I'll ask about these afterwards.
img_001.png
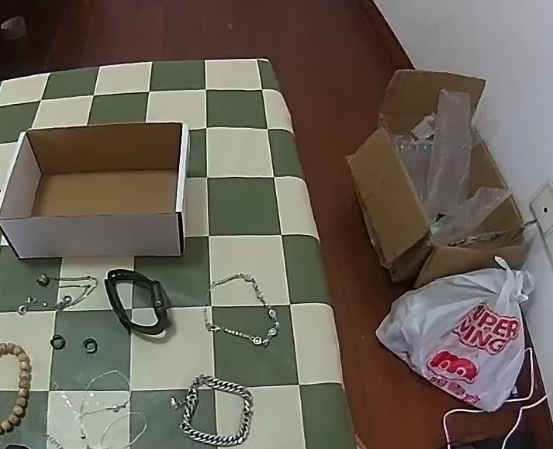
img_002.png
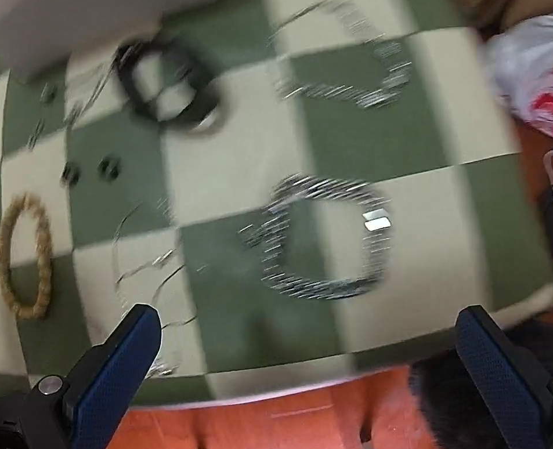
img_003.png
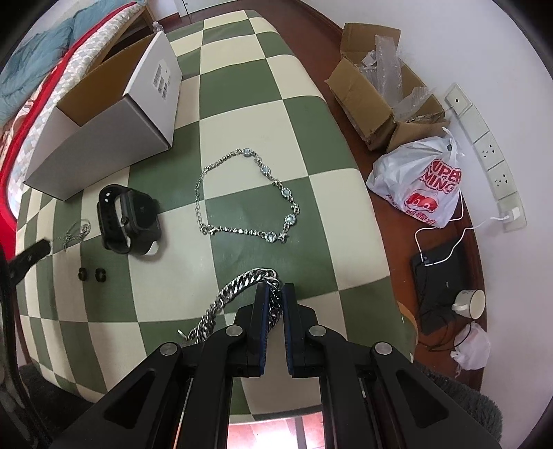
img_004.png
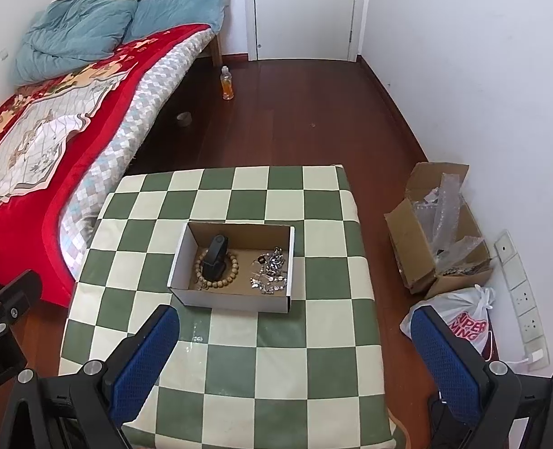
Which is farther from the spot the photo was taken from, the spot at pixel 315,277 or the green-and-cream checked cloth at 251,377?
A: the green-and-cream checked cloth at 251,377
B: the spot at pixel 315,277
B
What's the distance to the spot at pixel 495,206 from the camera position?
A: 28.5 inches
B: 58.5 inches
A
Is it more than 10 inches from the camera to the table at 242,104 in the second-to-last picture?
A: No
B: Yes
A
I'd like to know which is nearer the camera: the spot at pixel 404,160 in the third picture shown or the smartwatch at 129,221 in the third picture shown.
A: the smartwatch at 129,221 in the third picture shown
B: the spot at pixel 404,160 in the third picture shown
A
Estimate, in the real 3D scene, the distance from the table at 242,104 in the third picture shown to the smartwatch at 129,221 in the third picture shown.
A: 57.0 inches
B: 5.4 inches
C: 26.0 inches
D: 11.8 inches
B
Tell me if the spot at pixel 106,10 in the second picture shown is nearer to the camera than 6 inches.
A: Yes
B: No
B
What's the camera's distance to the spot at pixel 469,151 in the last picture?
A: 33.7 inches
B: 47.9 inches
A
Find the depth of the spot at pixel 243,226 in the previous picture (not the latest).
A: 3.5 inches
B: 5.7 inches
B
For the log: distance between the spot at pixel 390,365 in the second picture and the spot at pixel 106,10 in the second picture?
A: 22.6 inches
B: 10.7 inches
B
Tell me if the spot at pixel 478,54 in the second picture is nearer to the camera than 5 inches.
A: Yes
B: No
B
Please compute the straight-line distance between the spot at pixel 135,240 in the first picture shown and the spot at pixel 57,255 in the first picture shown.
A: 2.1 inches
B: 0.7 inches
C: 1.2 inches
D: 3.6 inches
D
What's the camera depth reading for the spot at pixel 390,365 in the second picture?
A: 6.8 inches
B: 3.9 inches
A
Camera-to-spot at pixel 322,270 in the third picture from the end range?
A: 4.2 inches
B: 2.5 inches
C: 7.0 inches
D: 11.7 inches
C
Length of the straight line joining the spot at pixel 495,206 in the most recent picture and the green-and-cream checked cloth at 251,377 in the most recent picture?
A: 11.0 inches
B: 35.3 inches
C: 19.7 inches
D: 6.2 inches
B
